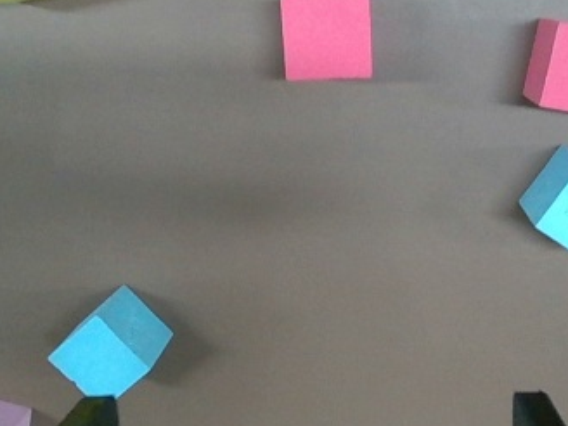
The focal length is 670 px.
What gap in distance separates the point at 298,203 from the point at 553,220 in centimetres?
20.1

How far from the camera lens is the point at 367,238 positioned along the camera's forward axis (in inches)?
21.66

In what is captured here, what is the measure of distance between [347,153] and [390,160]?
0.035 meters

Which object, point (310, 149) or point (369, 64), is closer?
point (369, 64)

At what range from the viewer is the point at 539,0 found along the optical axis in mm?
471

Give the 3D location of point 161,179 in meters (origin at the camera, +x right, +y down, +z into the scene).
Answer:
(-0.098, -0.029, 0.563)

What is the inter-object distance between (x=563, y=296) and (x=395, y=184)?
170 mm

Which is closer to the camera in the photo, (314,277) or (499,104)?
(499,104)

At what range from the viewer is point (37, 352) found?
0.632 m

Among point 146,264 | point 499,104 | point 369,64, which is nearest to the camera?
point 369,64

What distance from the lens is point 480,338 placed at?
56.2cm

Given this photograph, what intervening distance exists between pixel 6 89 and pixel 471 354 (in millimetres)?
442

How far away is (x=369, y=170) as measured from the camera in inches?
20.97

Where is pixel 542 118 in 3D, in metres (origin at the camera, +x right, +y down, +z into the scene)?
(0.201, -0.073, 0.497)

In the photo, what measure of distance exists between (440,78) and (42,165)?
33.2 centimetres

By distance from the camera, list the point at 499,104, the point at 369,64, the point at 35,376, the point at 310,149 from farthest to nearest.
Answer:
the point at 35,376 > the point at 310,149 > the point at 499,104 > the point at 369,64

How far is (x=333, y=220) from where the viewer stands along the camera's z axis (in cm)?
55.0

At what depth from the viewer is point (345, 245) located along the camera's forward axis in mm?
555

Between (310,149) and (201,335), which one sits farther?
(201,335)

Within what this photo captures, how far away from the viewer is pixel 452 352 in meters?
0.570

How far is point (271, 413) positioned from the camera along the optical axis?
24.23 inches

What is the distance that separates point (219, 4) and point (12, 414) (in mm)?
406

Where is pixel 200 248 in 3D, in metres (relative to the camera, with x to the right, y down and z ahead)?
(-0.068, 0.029, 0.576)
